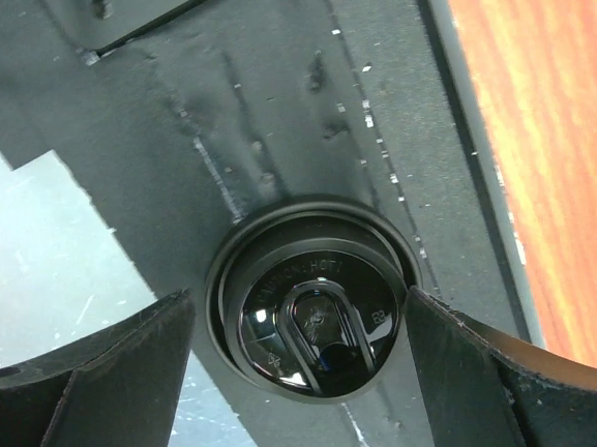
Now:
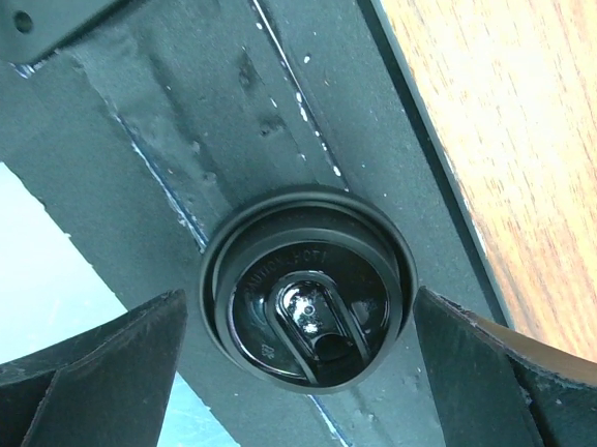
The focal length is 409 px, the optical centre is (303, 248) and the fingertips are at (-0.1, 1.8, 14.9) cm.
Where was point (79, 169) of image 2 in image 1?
[133, 162]
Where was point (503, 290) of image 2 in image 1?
[535, 301]
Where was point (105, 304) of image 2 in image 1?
[141, 304]
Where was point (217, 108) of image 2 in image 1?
[283, 109]
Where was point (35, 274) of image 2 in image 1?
[72, 270]
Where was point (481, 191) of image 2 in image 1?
[525, 205]
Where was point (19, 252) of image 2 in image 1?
[57, 246]
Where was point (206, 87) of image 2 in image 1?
[275, 88]
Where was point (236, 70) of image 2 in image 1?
[307, 74]
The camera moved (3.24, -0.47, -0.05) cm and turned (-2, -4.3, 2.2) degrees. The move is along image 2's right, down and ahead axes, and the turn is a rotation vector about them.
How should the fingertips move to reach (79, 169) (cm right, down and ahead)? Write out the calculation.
Match in image 1: (133, 162)
Lens distortion: small
Corrected for the turn = (133, 162) rotated by (2, 4.3, -2.2) degrees = (163, 156)
Parallax in x = 163 - 79 = 84 px
Pixels from centre = 163 - 303 = -140 px
Depth = (focal length × move right - pixels from centre × move ahead) / parallax = (409 × 3.24 - (-140) × (-0.05)) / 84 = (1325.16 - 7) / 84 = 1318.16 / 84 = 15.7 cm
Right of the camera = (x - centre x) × depth / focal length = (79 - 303) × 15.7 / 409 = -8.6 cm
Down from the camera = (y - centre y) × depth / focal length = (169 - 248) × 15.7 / 409 = -3.0 cm
Offset = (right, down, depth) - fingertips = (-8.6, -3.0, 15.7) - (-0.1, 1.8, 14.9) = (-8.5, -4.8, 0.8) cm
Would closing now pinch that exact spot? no
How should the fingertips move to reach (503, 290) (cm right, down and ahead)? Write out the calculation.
Match in image 1: (535, 301)
Lens distortion: small
Corrected for the turn = (535, 301) rotated by (2, 4.3, -2.2) degrees = (578, 279)
Parallax in x = 578 - 503 = 75 px
Pixels from centre = 578 - 303 = 275 px
Depth = (focal length × move right - pixels from centre × move ahead) / parallax = (409 × 3.24 - 275 × (-0.05)) / 75 = (1325.16 - (-13.75)) / 75 = 1338.91 / 75 = 17.9 cm
Right of the camera = (x - centre x) × depth / focal length = (503 - 303) × 17.9 / 409 = 8.8 cm
Down from the camera = (y - centre y) × depth / focal length = (290 - 248) × 17.9 / 409 = 1.8 cm
Offset = (right, down, depth) - fingertips = (8.8, 1.8, 17.9) - (-0.1, 1.8, 14.9) = (8.9, 0.0, 3.0) cm
Would closing now pinch that exact spot? no
